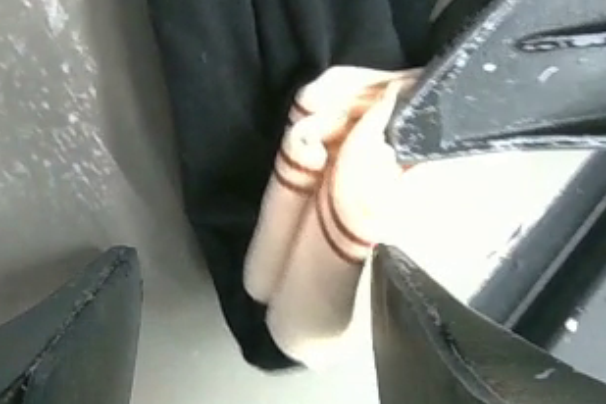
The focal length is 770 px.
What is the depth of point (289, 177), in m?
0.14
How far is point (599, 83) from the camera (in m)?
0.16
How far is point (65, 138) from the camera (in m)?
0.14
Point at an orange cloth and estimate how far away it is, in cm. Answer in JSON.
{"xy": [336, 175], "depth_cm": 13.9}
